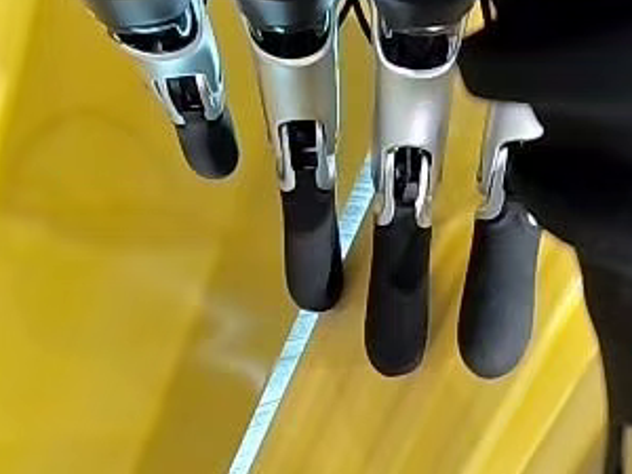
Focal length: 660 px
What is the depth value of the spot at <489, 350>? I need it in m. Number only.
0.137

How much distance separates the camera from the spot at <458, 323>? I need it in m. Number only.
0.145

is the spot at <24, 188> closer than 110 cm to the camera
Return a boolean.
true

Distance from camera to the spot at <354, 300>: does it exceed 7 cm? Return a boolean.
true

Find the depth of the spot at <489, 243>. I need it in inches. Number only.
5.3

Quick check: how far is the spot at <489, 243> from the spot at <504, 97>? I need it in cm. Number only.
7.4

